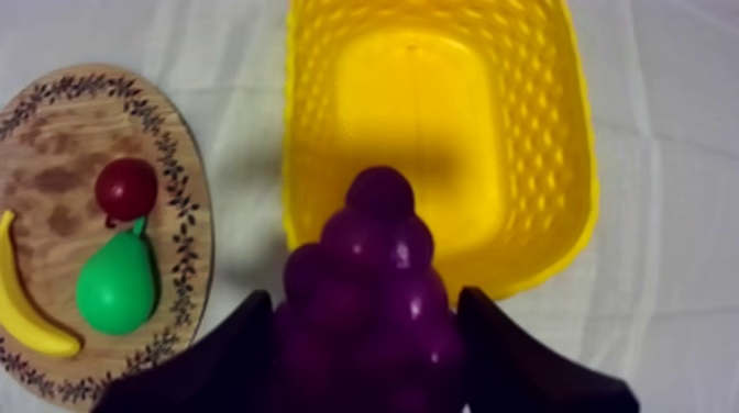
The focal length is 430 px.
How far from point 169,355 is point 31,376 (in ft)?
0.544

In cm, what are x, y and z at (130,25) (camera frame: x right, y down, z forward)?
(-23.0, -16.7, 31.7)

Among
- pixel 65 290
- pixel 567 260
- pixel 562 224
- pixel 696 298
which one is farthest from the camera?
pixel 696 298

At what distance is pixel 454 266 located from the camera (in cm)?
30.7

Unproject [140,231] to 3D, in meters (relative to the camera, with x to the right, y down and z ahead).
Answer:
(-0.185, 0.018, 0.291)

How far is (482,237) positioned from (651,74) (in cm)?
24.6

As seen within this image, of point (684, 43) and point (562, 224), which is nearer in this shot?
point (562, 224)

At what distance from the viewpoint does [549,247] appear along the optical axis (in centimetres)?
24.1

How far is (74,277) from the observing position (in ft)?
0.967

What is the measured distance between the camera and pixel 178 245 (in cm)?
29.7

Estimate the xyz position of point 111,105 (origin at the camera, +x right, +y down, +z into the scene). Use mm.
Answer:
(-227, -86, 301)

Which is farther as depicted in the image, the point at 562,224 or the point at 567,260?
the point at 562,224

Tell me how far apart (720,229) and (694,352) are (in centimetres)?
12.8

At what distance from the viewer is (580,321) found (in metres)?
0.321

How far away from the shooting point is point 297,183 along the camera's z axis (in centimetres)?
23.0

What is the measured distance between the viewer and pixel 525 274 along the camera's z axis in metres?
0.224

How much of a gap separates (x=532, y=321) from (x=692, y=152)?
0.241 metres

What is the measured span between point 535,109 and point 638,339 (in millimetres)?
229

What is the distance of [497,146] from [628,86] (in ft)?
0.516

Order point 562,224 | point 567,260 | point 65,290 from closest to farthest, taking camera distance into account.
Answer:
point 567,260 < point 562,224 < point 65,290

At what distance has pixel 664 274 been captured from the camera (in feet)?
1.080

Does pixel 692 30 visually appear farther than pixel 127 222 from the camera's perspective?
Yes

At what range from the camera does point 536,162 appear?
284mm
